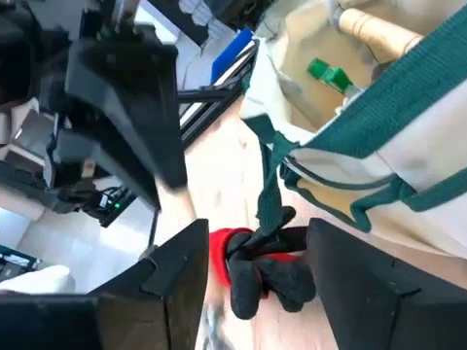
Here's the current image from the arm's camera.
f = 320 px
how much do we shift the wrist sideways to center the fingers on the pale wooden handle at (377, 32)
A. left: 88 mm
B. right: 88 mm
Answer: B. right: 88 mm
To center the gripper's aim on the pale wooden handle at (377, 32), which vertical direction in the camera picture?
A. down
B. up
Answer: B. up
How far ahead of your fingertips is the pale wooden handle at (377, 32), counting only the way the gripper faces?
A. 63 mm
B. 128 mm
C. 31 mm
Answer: B. 128 mm
